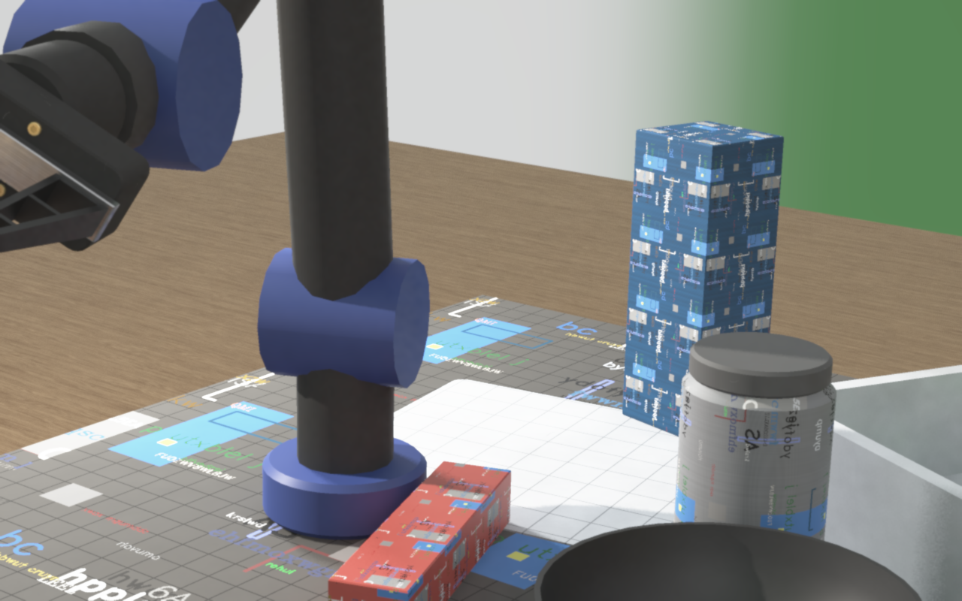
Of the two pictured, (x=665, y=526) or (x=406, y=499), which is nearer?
(x=665, y=526)

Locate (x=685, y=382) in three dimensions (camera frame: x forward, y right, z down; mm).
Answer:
(963, 112, 45)

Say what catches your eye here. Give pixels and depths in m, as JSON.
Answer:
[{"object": "box", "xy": [429, 538], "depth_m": 0.969}]

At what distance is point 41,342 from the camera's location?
437.3 centimetres

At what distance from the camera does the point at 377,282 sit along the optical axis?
1023mm

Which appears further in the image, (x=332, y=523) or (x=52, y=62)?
(x=332, y=523)

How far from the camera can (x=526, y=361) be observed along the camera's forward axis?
4.595 ft

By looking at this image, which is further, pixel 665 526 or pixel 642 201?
pixel 642 201

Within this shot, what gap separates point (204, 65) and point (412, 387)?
1.891 feet

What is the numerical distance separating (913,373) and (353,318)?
1.241 ft

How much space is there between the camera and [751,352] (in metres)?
0.95

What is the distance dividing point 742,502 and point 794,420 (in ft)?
0.17

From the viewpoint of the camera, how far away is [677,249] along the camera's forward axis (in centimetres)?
120.8

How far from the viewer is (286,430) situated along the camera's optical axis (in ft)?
4.04

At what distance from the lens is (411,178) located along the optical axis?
6.41 meters

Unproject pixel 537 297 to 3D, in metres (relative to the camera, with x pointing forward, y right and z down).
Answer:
(4.893, 0.158, -0.009)

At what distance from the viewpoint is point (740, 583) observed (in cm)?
91.7

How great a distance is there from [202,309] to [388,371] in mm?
3723
